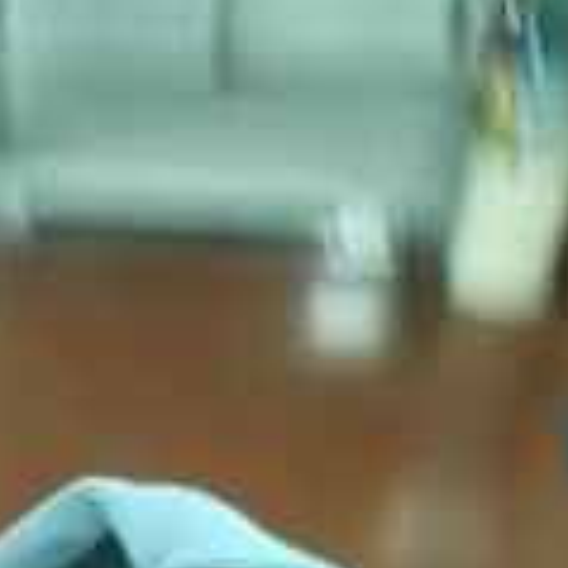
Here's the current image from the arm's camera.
Question: So how far away from us is pixel <78, 131> in this picture? Tell me briefly.
Answer: Relative to the camera, pixel <78, 131> sits at a depth of 983 mm.

Question: So how far away from us is pixel <565, 11> in this picture? Tell me briefly.
Answer: Relative to the camera, pixel <565, 11> sits at a depth of 879 mm.

Question: So how far away from us is pixel <250, 470> in this picture? Tell me briefly.
Answer: Relative to the camera, pixel <250, 470> sits at a depth of 721 mm.

Question: So how far away from us is pixel <217, 455> in this picture? Tell me briefly.
Answer: Relative to the camera, pixel <217, 455> sits at a depth of 730 mm.

Question: So how far away from us is pixel <474, 236> in this picture? Tell me briefly.
Answer: Relative to the camera, pixel <474, 236> sits at a depth of 946 mm.

Question: So how far away from us is pixel <427, 489> in this picture? Tell me briefly.
Answer: Relative to the camera, pixel <427, 489> sits at a depth of 721 mm.

